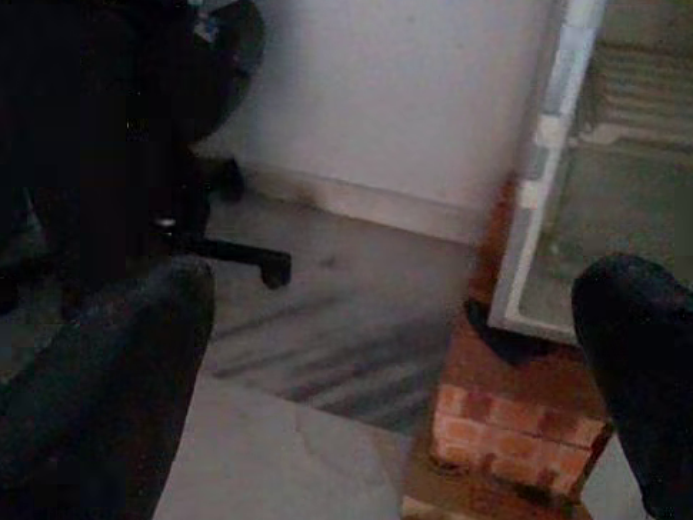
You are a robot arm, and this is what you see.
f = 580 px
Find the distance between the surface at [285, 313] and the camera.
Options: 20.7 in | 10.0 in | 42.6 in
42.6 in
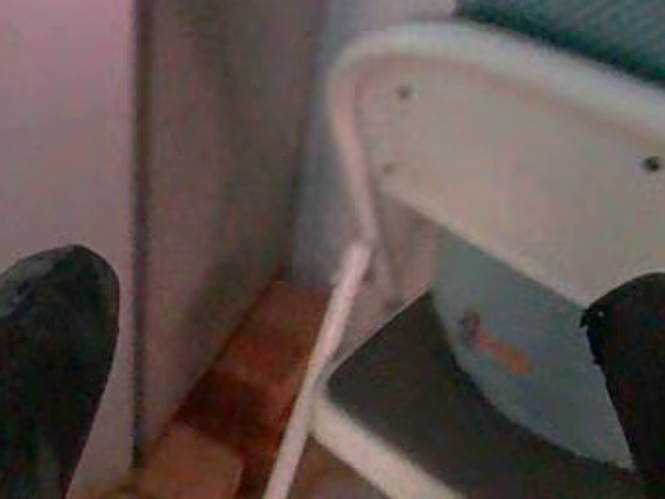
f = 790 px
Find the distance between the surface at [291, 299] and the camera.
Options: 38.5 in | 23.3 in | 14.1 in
38.5 in
